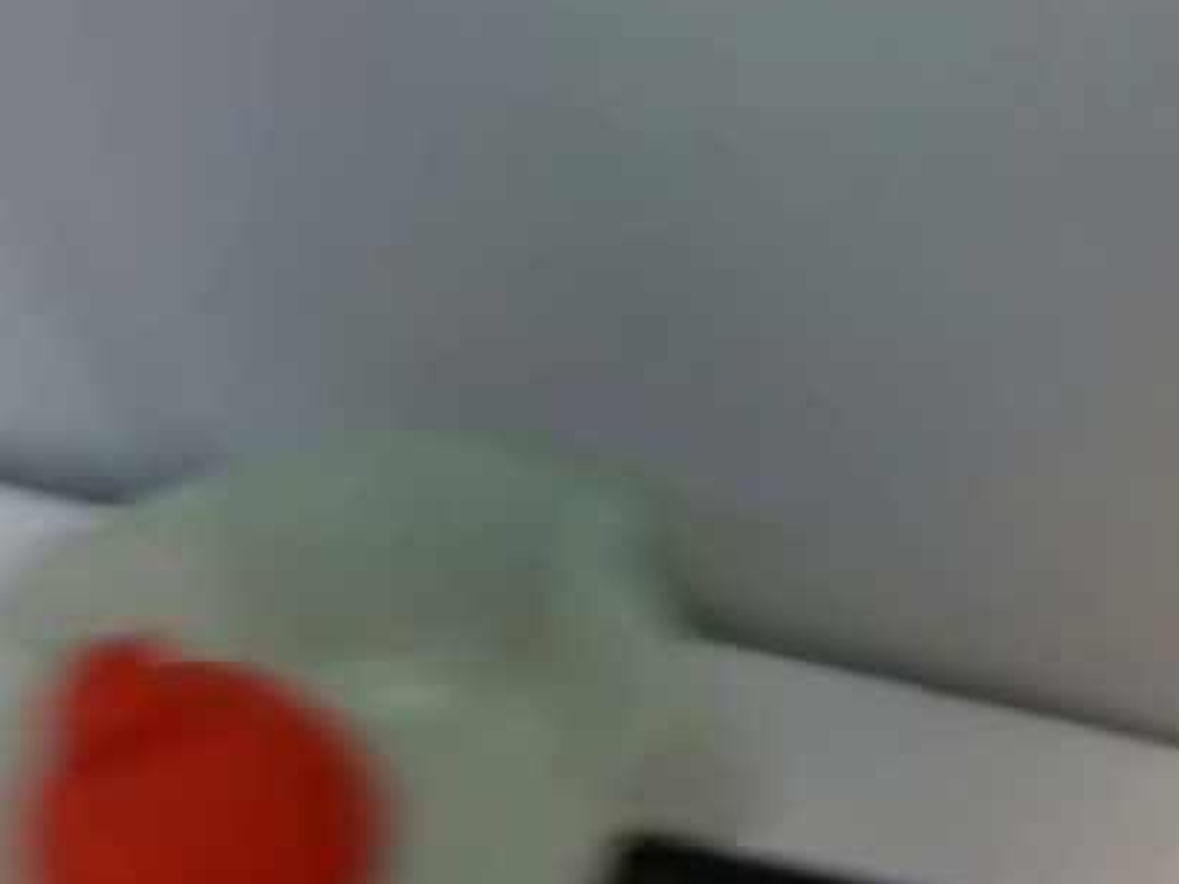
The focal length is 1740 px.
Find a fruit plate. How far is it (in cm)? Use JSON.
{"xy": [452, 553], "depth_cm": 48.1}
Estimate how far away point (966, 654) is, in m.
0.446
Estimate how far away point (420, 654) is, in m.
0.491
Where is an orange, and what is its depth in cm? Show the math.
Location: (186, 798)
Edge pixels: (36, 791), (371, 791)
Size in pixels = 371 - 36 = 335 px
Real size ≈ 8.1 cm
Distance from the camera = focal length * real size / size in pixels = 1740 * 8.1 / 335 = 42.1 cm
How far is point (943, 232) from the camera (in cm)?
37.1
